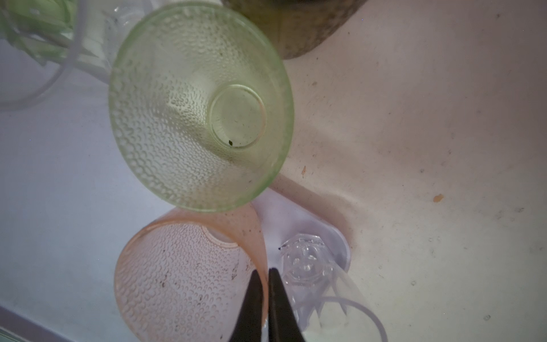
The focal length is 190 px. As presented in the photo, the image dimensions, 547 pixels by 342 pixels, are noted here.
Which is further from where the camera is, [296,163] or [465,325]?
[465,325]

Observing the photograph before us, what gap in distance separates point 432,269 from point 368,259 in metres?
0.06

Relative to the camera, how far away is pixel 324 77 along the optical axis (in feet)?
0.47

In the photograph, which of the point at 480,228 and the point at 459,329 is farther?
the point at 459,329

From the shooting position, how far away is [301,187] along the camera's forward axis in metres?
0.16

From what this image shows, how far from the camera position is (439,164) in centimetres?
15.1

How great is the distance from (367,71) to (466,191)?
0.12 metres

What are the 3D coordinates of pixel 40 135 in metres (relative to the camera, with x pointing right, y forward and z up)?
(-0.197, 0.168, 0.029)

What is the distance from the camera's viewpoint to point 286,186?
6.39 inches

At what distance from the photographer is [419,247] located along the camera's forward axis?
168 mm

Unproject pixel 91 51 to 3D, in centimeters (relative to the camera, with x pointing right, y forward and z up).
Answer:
(-13.3, 14.7, 8.6)

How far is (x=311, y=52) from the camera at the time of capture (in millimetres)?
139

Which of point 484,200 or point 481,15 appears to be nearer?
point 481,15

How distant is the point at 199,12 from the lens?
6.9 cm

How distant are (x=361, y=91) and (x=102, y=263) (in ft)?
0.91

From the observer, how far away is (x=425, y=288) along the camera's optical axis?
177 millimetres

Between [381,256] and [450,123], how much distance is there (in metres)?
0.11
